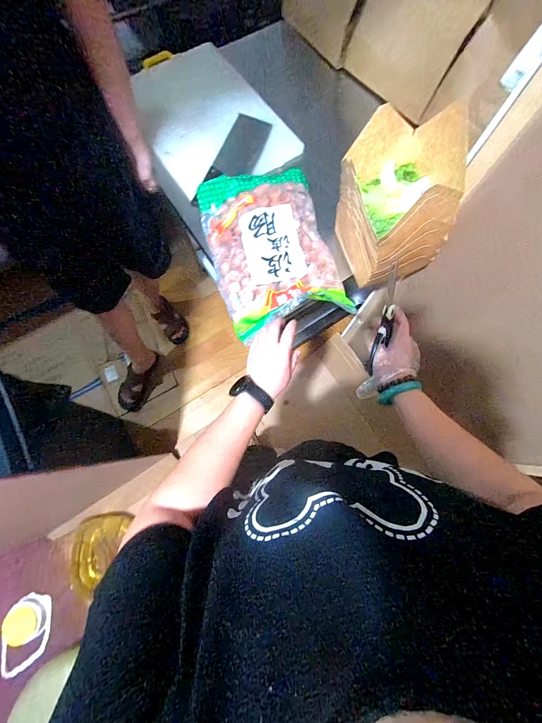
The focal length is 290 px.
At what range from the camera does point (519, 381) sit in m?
0.652

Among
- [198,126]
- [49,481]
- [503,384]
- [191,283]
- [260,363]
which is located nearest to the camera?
[260,363]

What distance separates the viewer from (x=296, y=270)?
0.580 m

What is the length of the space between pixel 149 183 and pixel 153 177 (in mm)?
18

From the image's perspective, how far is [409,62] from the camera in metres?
0.729

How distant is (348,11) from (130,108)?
2.048 ft

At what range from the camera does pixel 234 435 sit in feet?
1.307

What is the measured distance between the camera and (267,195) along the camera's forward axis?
61.3 cm

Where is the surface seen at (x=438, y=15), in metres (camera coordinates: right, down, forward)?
(0.374, -0.773, 0.648)

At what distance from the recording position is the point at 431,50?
0.687 metres

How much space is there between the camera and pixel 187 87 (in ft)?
2.622

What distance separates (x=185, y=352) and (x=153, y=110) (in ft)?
3.055

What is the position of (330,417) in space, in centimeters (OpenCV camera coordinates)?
(27.6, 26.0, 134.3)

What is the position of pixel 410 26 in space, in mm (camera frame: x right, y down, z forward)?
(332, -796, 689)

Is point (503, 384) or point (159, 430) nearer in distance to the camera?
point (503, 384)

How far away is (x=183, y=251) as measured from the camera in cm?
130.1

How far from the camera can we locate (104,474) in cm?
124.5

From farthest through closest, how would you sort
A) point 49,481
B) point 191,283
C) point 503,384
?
point 191,283, point 49,481, point 503,384

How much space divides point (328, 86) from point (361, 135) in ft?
1.874

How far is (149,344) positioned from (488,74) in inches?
55.45

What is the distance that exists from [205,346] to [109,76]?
1008mm

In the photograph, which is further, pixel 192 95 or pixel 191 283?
pixel 191 283
